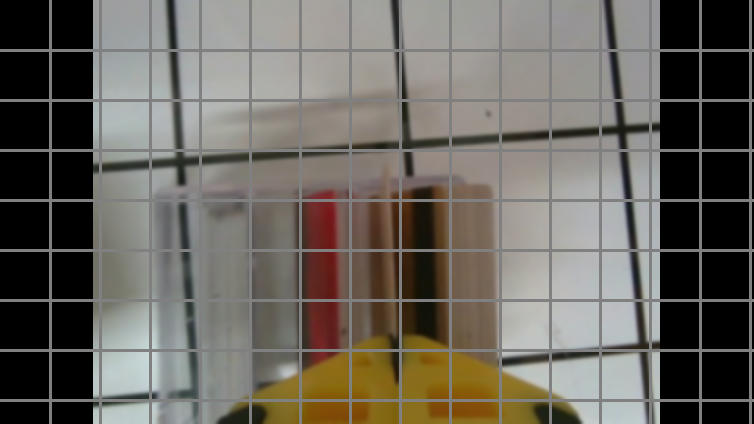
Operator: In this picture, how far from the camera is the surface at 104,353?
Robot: 7.2 inches.
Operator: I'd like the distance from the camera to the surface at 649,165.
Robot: 7.5 inches.
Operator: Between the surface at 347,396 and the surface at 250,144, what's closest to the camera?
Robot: The surface at 347,396.
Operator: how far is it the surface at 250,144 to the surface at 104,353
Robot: 4.3 inches.
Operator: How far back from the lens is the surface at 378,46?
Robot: 7.4 inches.
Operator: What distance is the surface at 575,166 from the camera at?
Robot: 7.5 inches.
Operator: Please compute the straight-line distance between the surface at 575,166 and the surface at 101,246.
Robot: 8.4 inches.
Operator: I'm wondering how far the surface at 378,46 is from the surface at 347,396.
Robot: 6.2 inches.
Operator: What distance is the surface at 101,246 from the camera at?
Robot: 7.3 inches.
